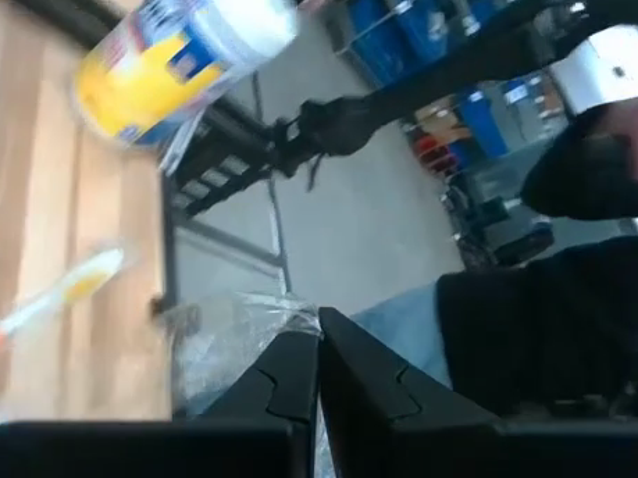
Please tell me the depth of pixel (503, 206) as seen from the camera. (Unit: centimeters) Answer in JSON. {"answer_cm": 573.2}
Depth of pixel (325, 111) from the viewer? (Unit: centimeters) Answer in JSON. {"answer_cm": 69.1}
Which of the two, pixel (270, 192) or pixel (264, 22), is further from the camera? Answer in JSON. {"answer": "pixel (270, 192)"}
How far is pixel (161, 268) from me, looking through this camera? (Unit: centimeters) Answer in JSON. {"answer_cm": 44.6}
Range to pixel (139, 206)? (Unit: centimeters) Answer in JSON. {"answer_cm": 45.3}
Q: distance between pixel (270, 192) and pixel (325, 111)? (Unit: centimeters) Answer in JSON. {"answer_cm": 184.4}
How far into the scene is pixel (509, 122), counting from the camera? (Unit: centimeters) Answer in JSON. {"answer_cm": 566.6}
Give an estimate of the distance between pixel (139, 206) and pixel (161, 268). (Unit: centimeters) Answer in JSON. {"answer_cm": 7.0}
